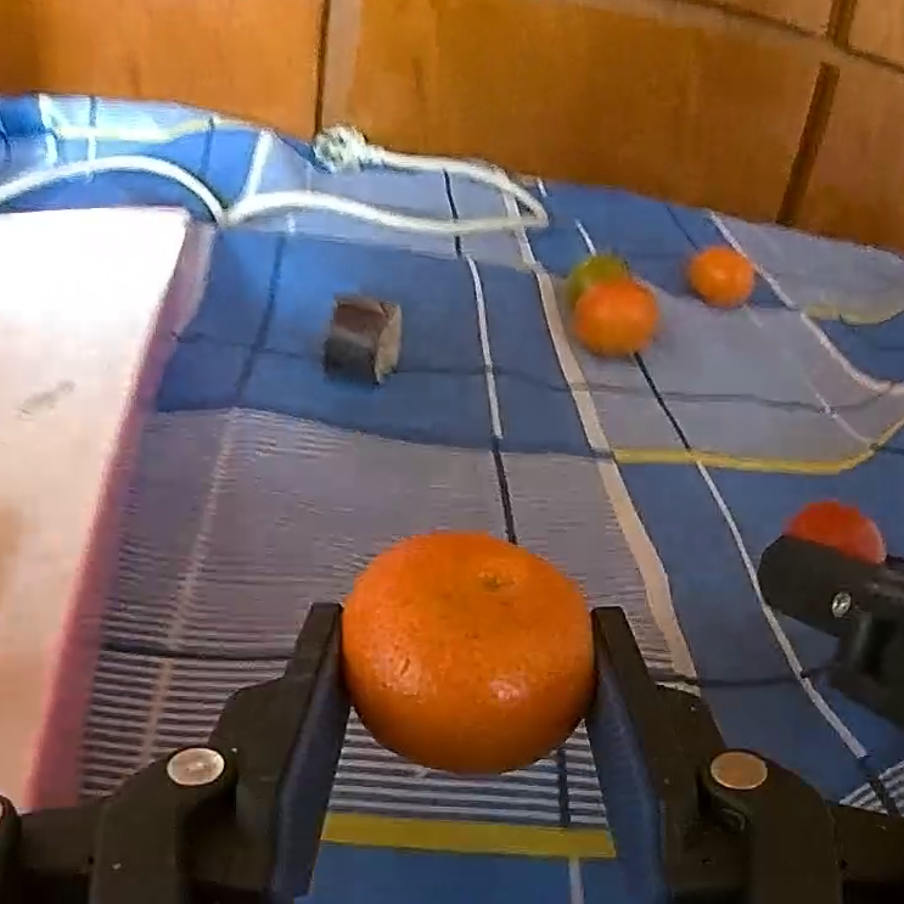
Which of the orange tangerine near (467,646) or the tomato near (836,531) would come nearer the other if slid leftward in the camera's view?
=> the tomato
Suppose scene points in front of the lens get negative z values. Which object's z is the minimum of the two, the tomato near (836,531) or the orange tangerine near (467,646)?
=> the tomato
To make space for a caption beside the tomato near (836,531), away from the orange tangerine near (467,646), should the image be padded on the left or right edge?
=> right
